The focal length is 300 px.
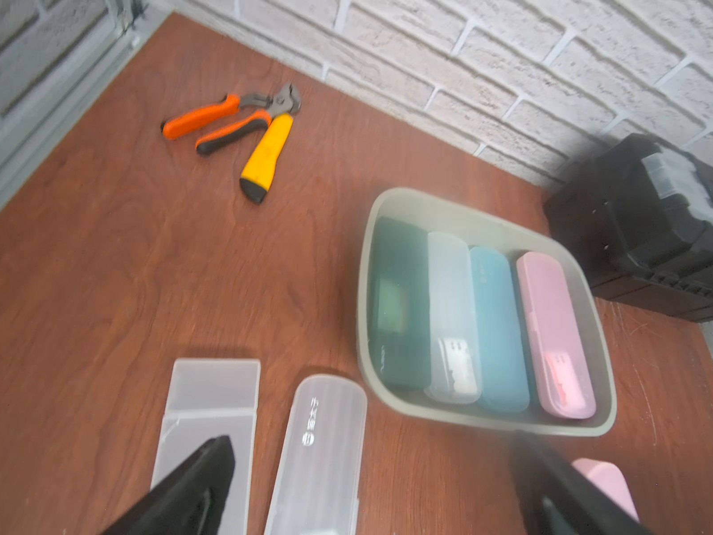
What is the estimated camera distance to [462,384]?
0.34 metres

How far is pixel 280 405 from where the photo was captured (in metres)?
0.30

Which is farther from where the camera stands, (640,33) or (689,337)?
(689,337)

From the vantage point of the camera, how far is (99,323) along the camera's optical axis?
0.927 ft

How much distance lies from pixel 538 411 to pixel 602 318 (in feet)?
0.83

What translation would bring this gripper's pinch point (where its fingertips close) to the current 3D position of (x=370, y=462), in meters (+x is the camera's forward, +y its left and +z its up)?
(0.204, -0.009, -0.131)

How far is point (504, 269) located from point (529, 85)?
0.29 m

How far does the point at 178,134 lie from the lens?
37.7 cm

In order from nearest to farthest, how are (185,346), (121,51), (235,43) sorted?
(185,346), (121,51), (235,43)

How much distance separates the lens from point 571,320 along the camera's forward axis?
0.39 meters

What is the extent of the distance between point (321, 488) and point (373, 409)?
0.08 meters

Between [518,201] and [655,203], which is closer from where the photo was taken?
[655,203]

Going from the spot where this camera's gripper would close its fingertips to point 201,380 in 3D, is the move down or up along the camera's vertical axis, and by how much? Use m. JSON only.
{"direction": "down", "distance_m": 0.039}

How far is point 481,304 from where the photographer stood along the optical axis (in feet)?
1.29

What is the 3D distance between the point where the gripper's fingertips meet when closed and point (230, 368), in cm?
22.1

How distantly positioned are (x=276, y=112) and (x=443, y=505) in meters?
0.49

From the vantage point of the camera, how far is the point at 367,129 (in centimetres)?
49.0

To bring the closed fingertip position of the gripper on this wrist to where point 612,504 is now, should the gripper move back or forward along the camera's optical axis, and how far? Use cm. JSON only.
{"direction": "back", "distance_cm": 3.4}

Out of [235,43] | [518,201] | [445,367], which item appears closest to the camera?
[445,367]

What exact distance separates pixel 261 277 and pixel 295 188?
126 mm

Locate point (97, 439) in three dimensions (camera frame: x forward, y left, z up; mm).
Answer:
(250, 206, -129)

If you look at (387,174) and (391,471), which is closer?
(391,471)

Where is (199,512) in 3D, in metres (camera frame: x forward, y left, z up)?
(0.077, 0.039, -0.058)

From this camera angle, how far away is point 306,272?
0.36m

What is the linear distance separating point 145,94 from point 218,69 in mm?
103

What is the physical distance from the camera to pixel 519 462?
3.36 inches

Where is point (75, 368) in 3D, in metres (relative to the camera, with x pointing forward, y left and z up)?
(0.265, 0.235, -0.079)
